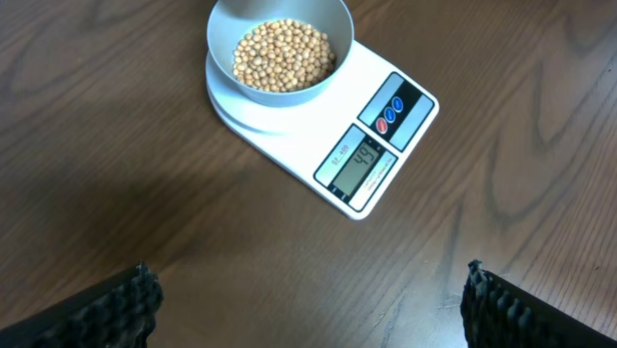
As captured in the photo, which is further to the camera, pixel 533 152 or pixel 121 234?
pixel 533 152

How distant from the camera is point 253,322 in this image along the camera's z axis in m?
0.281

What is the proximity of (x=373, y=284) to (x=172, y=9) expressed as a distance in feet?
1.200

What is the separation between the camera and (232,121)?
309 millimetres

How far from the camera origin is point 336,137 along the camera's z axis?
308mm

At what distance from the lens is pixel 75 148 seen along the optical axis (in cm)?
32.0

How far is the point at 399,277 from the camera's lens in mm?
295

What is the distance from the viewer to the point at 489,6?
1.275 feet

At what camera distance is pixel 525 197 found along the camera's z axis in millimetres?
321

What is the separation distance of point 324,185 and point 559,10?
0.375 meters

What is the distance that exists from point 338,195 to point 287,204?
49mm

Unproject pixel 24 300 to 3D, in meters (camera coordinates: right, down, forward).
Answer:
(-0.243, 0.108, 0.280)

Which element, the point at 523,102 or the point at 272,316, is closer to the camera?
the point at 272,316

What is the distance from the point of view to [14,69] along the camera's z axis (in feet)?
1.122

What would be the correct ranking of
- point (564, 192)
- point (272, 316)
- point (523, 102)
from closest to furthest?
point (272, 316) < point (564, 192) < point (523, 102)

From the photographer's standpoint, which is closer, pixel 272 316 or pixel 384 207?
pixel 272 316

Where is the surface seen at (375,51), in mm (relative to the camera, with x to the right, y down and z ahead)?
(75, -137, 363)

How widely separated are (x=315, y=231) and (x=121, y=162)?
0.199 m

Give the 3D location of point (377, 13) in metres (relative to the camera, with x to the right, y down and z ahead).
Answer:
(0.081, -0.188, 0.379)

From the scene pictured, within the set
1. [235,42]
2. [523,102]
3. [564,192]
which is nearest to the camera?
[235,42]

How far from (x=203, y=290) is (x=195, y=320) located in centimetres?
2.5

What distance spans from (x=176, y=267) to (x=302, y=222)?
120mm

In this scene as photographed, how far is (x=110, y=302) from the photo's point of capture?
0.078 m
